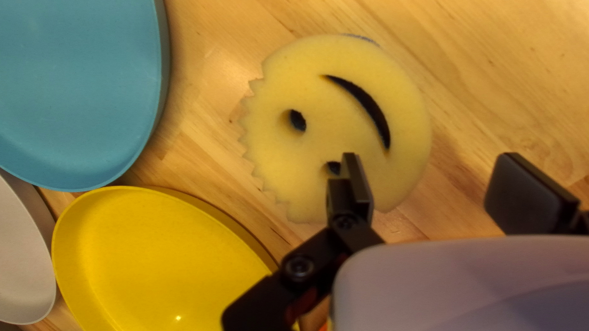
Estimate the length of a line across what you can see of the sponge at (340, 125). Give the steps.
Actual size ≈ 10.1 cm
Opposite edges: (243, 144), (427, 109)
Apparent size = √((427 - 243)² + (144 - 109)²) = 187 px
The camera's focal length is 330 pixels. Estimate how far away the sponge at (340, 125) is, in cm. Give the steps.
Distance from the camera = focal length · actual size / apparent size = 330 · 10.1 / 187 = 17.8 cm
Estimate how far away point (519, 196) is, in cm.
14.4
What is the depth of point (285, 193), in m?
0.196
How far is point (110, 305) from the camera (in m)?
0.347
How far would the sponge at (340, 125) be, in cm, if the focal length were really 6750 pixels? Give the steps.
Distance from the camera = focal length · actual size / apparent size = 6750 · 10.1 / 187 = 364.6 cm
